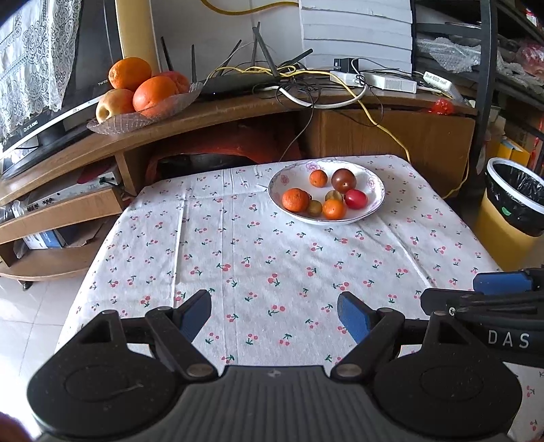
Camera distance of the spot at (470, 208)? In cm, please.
66.9 cm

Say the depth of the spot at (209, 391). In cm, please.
5.1 cm

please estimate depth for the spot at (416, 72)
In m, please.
0.651 m

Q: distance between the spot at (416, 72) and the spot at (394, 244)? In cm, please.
76.0 cm

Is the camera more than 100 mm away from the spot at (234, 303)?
yes

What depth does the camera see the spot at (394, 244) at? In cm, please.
31.5 cm

